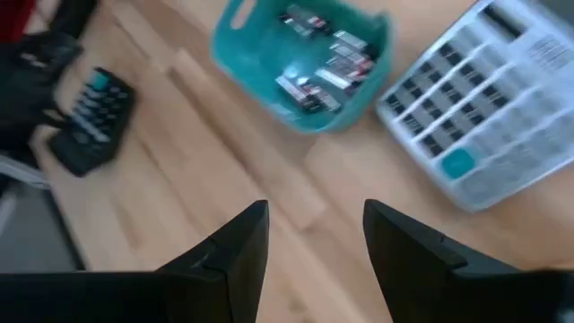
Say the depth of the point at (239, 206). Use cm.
31.7cm.
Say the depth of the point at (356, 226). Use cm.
25.7cm.
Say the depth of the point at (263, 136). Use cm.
30.7cm.
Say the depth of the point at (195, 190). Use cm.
34.8cm.
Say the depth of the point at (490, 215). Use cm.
21.2cm.
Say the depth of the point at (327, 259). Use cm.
26.7cm.
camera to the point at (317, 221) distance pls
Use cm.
27.4cm.
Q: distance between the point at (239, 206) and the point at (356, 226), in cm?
13.0cm.
